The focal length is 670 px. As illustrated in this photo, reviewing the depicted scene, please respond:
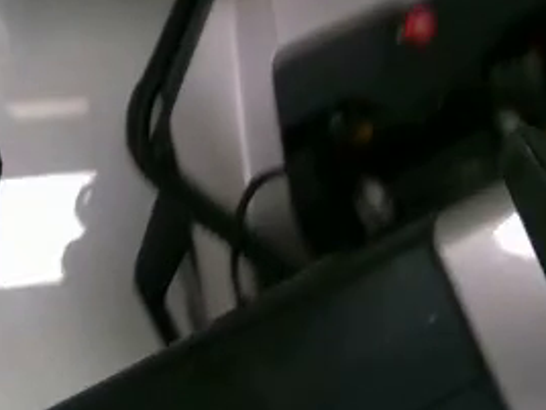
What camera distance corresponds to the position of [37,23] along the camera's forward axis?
667 millimetres

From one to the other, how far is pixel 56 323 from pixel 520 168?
67.5 cm

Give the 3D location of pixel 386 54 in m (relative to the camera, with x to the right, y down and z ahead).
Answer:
(0.092, -0.125, 0.565)

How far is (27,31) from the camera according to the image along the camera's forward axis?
66.6 centimetres

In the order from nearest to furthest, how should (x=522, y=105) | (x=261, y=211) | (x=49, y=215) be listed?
1. (x=261, y=211)
2. (x=522, y=105)
3. (x=49, y=215)

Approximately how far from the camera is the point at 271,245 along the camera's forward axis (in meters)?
0.544

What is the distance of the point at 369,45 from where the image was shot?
0.560 meters

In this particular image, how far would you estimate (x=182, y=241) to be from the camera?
544 mm

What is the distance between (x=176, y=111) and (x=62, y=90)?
20.7cm

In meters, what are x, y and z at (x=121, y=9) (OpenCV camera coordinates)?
(-0.161, -0.206, 0.689)

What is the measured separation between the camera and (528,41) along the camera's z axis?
24.19 inches

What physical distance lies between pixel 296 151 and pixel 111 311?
32.0 centimetres

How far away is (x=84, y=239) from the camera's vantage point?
72.7 cm

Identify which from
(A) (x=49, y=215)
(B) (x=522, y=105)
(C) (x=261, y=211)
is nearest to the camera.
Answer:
(C) (x=261, y=211)

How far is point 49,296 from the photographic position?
72.1 cm

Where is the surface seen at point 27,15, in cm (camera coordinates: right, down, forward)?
(-25.4, -19.5, 66.5)

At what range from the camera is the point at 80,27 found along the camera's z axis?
681mm

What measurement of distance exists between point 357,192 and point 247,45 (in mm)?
160

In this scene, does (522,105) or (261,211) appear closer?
(261,211)

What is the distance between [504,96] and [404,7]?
0.434 feet

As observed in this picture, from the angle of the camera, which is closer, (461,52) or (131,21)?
(461,52)

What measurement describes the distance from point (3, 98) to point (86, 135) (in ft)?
0.308
